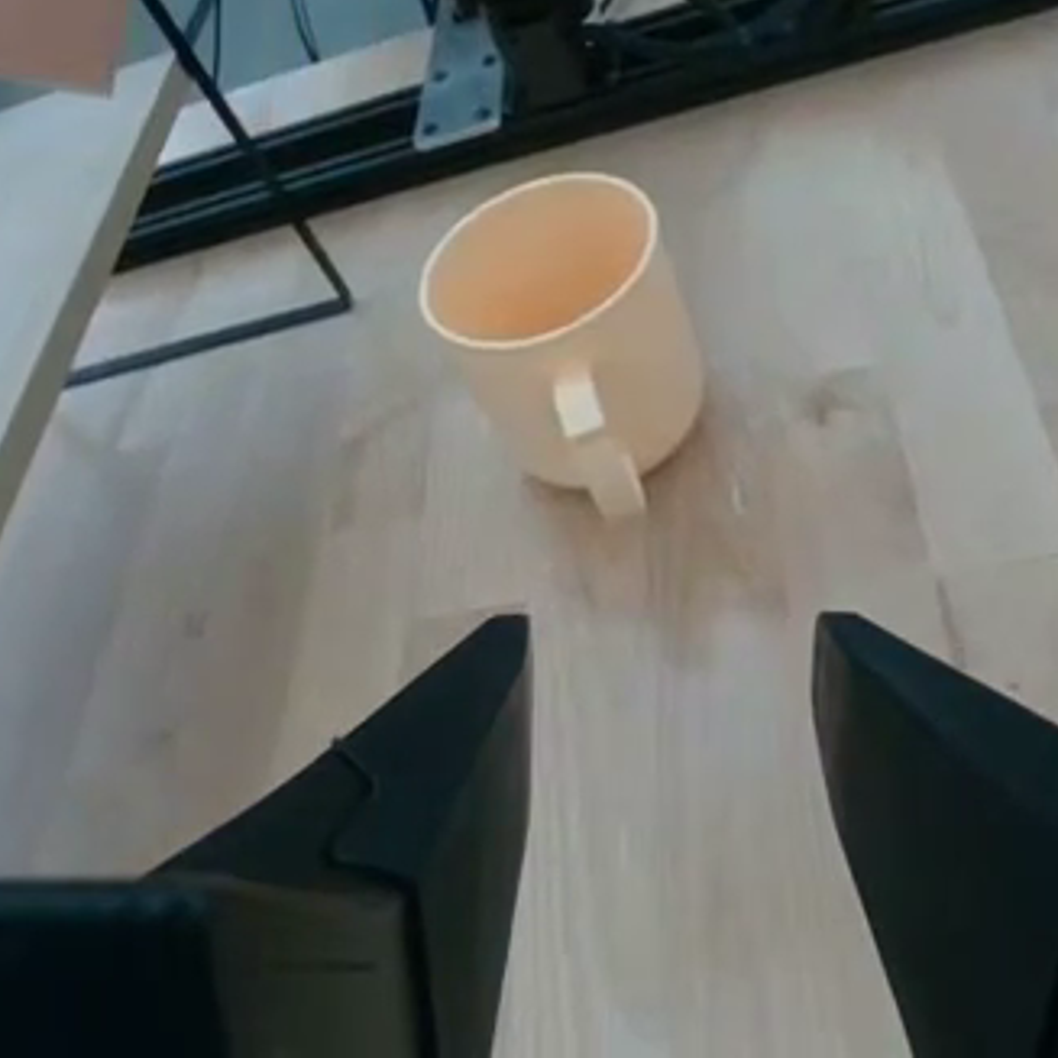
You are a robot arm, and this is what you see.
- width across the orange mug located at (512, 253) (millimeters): 78
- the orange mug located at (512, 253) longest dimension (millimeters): 113
